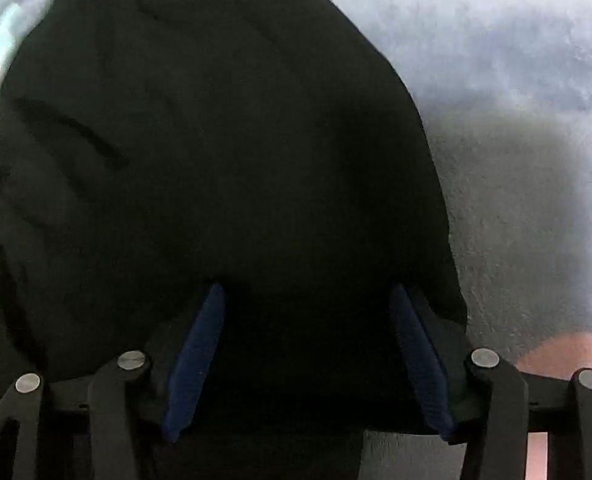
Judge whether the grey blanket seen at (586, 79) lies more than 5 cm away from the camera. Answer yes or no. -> yes
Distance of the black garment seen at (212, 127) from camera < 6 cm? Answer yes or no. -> no
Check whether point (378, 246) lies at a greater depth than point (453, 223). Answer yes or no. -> no
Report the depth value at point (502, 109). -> 13.9 cm
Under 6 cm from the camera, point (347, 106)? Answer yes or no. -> no
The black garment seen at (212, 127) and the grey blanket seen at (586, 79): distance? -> 16.9 cm
